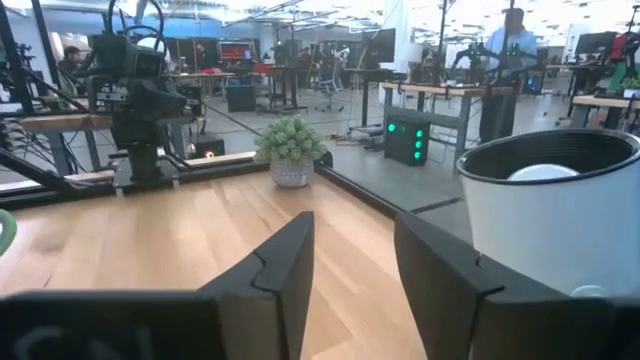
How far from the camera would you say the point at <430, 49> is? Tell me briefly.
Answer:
Maybe 3.55 metres.
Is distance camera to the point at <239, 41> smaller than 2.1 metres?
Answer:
no
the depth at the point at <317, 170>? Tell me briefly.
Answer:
0.78 metres or so.
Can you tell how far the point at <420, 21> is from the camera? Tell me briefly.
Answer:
Around 3.81 metres.
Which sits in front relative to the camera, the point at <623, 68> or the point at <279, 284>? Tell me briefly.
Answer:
Closer: the point at <279, 284>
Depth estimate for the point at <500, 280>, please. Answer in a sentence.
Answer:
The point at <500, 280> sits about 0.06 metres away.
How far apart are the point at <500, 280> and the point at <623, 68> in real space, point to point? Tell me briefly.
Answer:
Estimated: 2.96 metres.
